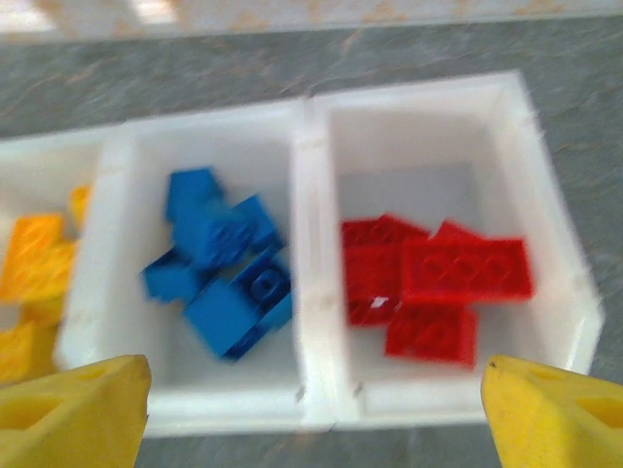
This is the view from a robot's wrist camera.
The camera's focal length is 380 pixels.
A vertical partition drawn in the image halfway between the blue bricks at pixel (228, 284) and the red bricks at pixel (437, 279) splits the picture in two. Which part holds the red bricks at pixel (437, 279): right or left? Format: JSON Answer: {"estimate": "right"}
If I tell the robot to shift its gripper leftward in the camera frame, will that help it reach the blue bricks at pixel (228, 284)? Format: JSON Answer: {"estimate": "yes"}
